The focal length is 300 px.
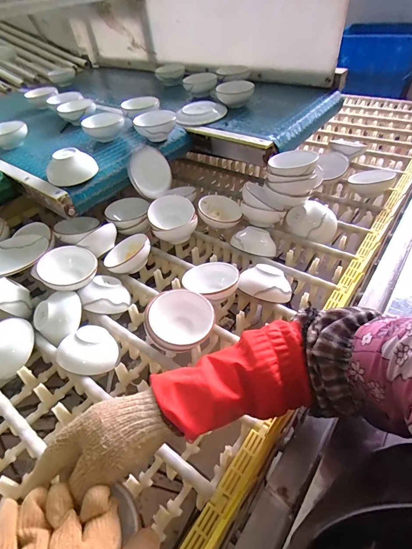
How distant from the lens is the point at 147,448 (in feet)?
0.993

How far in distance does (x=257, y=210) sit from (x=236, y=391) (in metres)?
0.465

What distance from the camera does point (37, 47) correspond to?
1519 millimetres

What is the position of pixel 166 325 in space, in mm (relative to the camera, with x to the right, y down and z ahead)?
(-72, 94, 553)

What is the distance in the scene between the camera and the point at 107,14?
4.049ft

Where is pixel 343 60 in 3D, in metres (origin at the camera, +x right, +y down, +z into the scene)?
(0.971, -1.511, 2.126)

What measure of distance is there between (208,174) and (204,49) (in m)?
0.555

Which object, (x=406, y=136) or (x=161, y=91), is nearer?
(x=406, y=136)

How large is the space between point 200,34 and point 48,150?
0.744 m

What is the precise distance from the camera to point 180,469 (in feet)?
1.293

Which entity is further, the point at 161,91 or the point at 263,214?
the point at 161,91

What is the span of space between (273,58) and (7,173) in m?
0.883

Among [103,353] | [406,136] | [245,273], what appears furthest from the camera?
[406,136]

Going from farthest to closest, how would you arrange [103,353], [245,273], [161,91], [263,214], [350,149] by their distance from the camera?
[161,91]
[350,149]
[263,214]
[245,273]
[103,353]

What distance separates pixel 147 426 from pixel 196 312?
0.247 meters

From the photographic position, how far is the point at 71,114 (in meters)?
0.890

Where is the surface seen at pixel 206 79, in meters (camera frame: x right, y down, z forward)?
(0.001, -0.615, 0.953)

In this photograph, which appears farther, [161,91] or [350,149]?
[161,91]

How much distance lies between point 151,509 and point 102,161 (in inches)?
33.53

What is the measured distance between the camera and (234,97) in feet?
2.845

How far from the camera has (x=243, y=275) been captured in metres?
0.593

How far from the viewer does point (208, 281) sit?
2.046 ft

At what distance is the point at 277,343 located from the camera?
0.342 m
